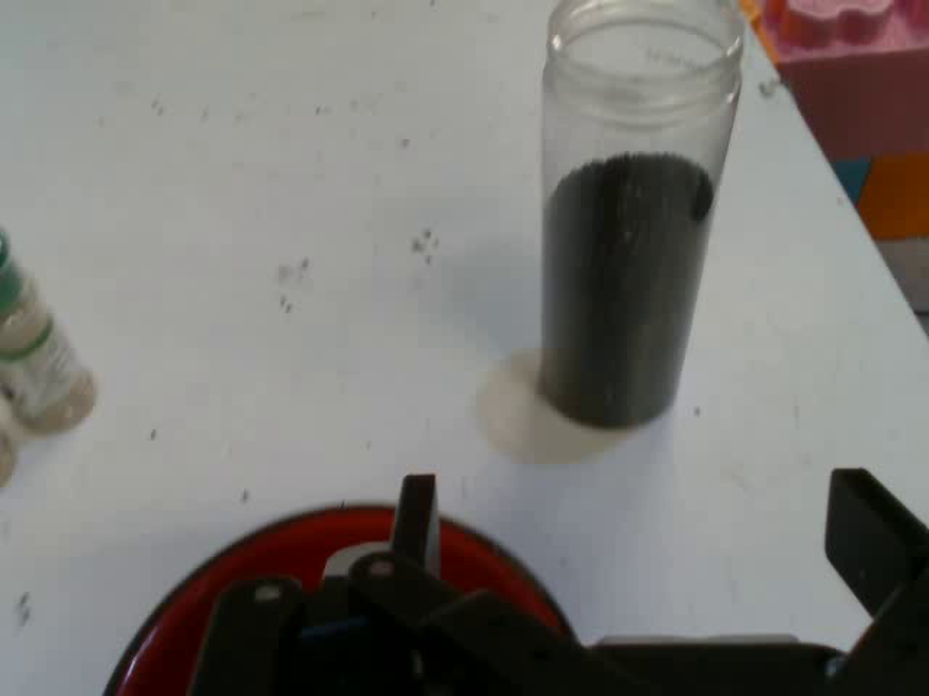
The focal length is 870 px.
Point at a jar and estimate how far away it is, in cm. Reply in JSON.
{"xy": [636, 289], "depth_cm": 32.9}
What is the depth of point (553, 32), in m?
0.283
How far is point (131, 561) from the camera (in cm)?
37.4
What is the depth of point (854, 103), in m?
1.046
